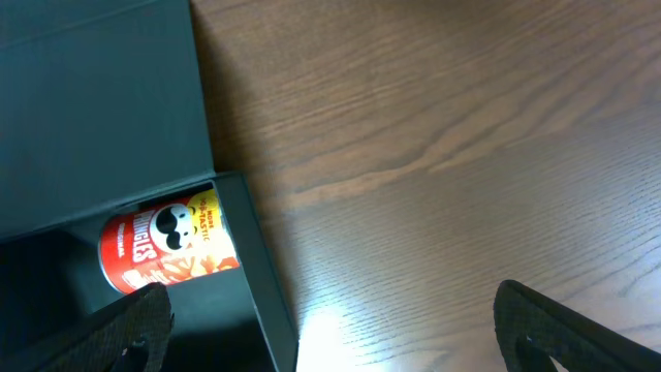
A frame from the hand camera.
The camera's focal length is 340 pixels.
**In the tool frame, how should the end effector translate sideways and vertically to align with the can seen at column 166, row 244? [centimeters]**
left 12, down 7

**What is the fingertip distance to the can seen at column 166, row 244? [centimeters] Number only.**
19

